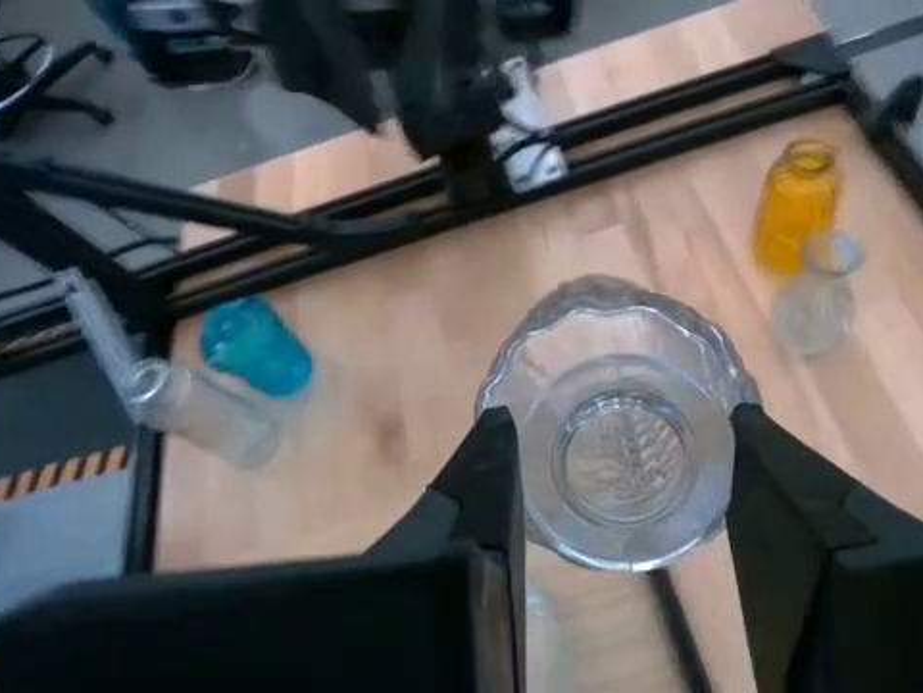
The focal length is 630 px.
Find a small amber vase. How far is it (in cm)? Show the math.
Pixel: (798, 201)
Opposite edges: (781, 274), (814, 141)
Size in pixels = √((814 - 781)² + (274 - 141)²) = 137 px
Real size ≈ 11.1 cm
Distance = focal length · real size / size in pixels = 630 · 11.1 / 137 = 51.0 cm
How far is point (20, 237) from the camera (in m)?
0.506
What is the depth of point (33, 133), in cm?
233.5
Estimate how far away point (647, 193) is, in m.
0.607
